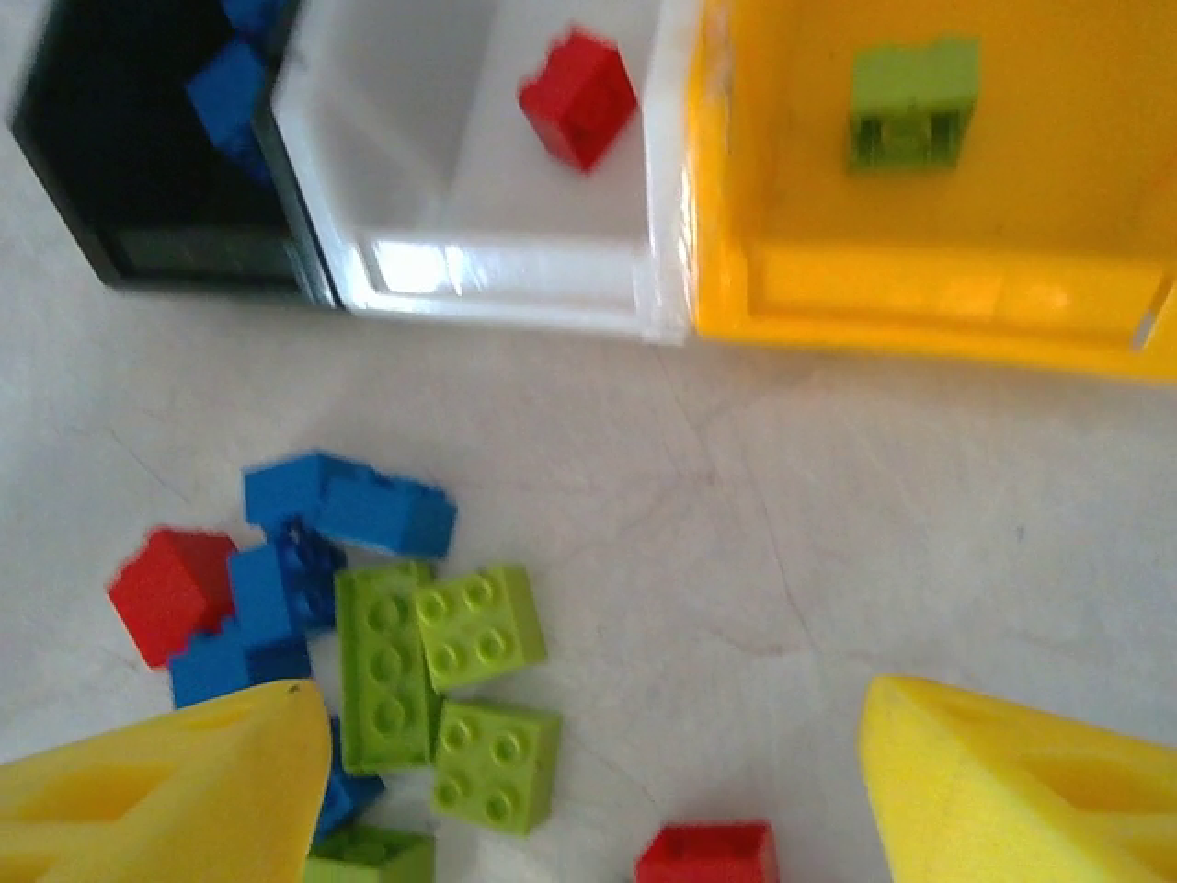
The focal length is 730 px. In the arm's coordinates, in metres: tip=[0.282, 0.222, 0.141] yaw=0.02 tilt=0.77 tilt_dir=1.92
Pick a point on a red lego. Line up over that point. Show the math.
Red lego: pixel (578, 92)
Where the gripper would land: (722, 669)
Offset right in the image ≈ -0.030 m
Offset up in the image ≈ 0.177 m
Image right, in the arm's axes = (cos(yaw), sin(yaw)) = (cos(0.02), sin(0.02)) = (1.000, 0.020)
Image up, in the arm's axes = (-sin(yaw), cos(yaw)) = (-0.020, 1.000)
Move = offset right × image right + offset up × image up = -0.030 × (1.000, 0.020) + 0.177 × (-0.020, 1.000) = (-0.034, 0.176) m
Goal = tip + move = (0.282, 0.222) + (-0.034, 0.176) = (0.248, 0.398) m
Length of the move = √((-0.034)² + 0.176²) = 0.179 m
Lined up to begin with (within 0.02 m)? 0.179 ≥ 0.02, so no
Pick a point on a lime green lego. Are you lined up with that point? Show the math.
Lime green lego: pixel (914, 102)
Where the gripper would land: (722, 669)
Offset right in the image ≈ 0.065 m
Offset up in the image ≈ 0.148 m
Image right, in the arm's axes = (cos(yaw), sin(yaw)) = (cos(0.02), sin(0.02)) = (1.000, 0.020)
Image up, in the arm's axes = (-sin(yaw), cos(yaw)) = (-0.020, 1.000)
Move = offset right × image right + offset up × image up = 0.065 × (1.000, 0.020) + 0.148 × (-0.020, 1.000) = (0.062, 0.149) m
Goal = tip + move = (0.282, 0.222) + (0.062, 0.149) = (0.344, 0.371) m
Length of the move = √(0.062² + 0.149²) = 0.161 m
Lined up (within 0.02 m)? 0.161 ≥ 0.02, so no
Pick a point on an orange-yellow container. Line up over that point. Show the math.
Orange-yellow container: pixel (922, 295)
Where the gripper would land: (722, 669)
Offset right in the image ≈ 0.060 m
Offset up in the image ≈ 0.093 m
Image right, in the arm's axes = (cos(yaw), sin(yaw)) = (cos(0.02), sin(0.02)) = (1.000, 0.020)
Image up, in the arm's axes = (-sin(yaw), cos(yaw)) = (-0.020, 1.000)
Move = offset right × image right + offset up × image up = 0.060 × (1.000, 0.020) + 0.093 × (-0.020, 1.000) = (0.058, 0.094) m
Goal = tip + move = (0.282, 0.222) + (0.058, 0.094) = (0.340, 0.316) m
Length of the move = √(0.058² + 0.094²) = 0.110 m
Lined up to begin with (within 0.02 m)? 0.110 ≥ 0.02, so no
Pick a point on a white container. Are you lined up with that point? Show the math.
White container: pixel (479, 258)
Where the gripper would land: (722, 669)
Offset right in the image ≈ -0.062 m
Offset up in the image ≈ 0.122 m
Image right, in the arm's axes = (cos(yaw), sin(yaw)) = (cos(0.02), sin(0.02)) = (1.000, 0.020)
Image up, in the arm's axes = (-sin(yaw), cos(yaw)) = (-0.020, 1.000)
Move = offset right × image right + offset up × image up = -0.062 × (1.000, 0.020) + 0.122 × (-0.020, 1.000) = (-0.064, 0.121) m
Goal = tip + move = (0.282, 0.222) + (-0.064, 0.121) = (0.218, 0.343) m
Length of the move = √((-0.064)² + 0.121²) = 0.137 m
Lined up (within 0.02 m)? 0.137 ≥ 0.02, so no
